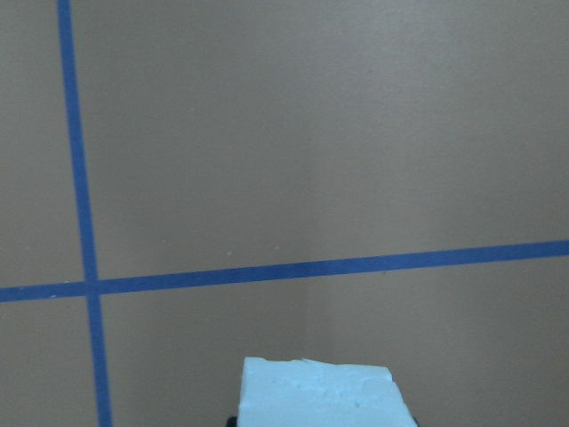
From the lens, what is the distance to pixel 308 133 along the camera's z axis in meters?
0.277

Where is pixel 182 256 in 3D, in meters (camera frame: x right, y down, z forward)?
(-0.069, 0.030, 0.279)

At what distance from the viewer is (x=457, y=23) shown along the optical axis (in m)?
0.273

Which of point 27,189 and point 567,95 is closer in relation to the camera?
point 567,95

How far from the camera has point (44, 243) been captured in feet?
0.935

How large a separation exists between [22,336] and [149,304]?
3.68 inches

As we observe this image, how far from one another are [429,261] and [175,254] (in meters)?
0.170

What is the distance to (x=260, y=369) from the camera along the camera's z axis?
0.162 m

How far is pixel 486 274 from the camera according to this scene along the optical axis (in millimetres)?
267

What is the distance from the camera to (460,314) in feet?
0.876

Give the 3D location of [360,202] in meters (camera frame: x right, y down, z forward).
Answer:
(0.051, -0.006, 0.274)

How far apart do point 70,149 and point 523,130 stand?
0.306 m

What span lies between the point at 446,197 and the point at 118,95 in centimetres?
23.4

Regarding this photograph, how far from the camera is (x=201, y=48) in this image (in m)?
0.283

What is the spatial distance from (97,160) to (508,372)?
30.9 cm

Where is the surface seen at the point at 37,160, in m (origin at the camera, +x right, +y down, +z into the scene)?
(-0.173, -0.036, 0.287)

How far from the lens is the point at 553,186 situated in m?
0.265

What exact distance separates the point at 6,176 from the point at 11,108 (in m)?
0.048

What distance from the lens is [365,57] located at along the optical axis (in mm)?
276
